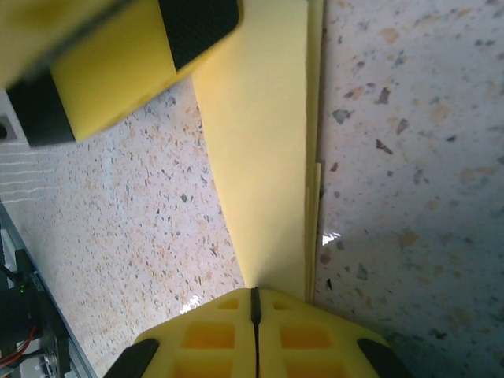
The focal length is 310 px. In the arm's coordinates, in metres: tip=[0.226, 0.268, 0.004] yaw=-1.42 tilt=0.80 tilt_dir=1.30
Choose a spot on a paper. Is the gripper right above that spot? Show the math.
Paper: at (264, 142)
Going straight down, the gripper lands at: (264, 302)
Gap right in the image ≈ 0.003 m
Gap up in the image ≈ 0.049 m
Image right, in the arm's axes = (cos(yaw), sin(yaw)) = (cos(-1.42), sin(-1.42)) = (0.150, -0.989)
Image up, in the arm's axes = (-sin(yaw), cos(yaw)) = (0.989, 0.150)
Move = gap right · image right + gap up · image up = 0.003 · (0.150, -0.989) + 0.049 · (0.989, 0.150) = (0.049, 0.004) m
New position = tip + move = (0.226, 0.268) + (0.049, 0.004) = (0.275, 0.272) m
Distance to move = √(0.049² + 0.004²) = 0.049 m
Lined up (within 0.02 m)? 0.049 ≥ 0.02, so no
